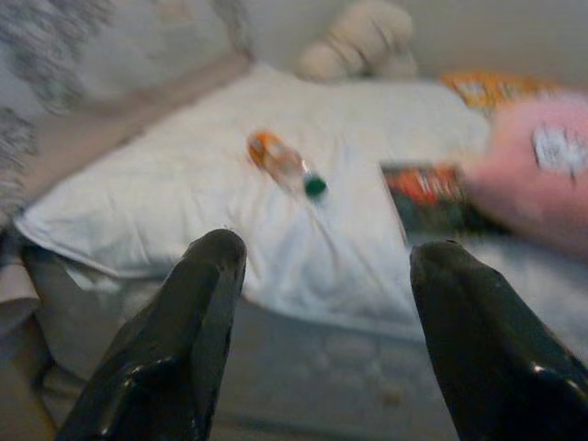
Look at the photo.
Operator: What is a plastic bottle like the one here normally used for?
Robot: It is used for holding a drink or another liquid.
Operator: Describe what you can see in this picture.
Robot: Two dark gripper fingers reach in from the bottom of a blurry view of a bed or couch with a white cover. Several things lie on it, including a clear bottle with an orange label, a flat dark item with red on it, and a plump pink object. A pale plush toy sits at the back, and there is patterned grey fabric on the left.
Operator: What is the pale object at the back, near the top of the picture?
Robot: A plush toy
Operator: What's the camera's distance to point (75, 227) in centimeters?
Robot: 49.5 centimeters
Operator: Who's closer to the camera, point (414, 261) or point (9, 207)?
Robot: Point (414, 261)
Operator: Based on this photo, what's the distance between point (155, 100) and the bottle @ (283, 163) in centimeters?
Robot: 48.6 centimeters
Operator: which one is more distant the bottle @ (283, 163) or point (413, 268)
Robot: The bottle @ (283, 163)
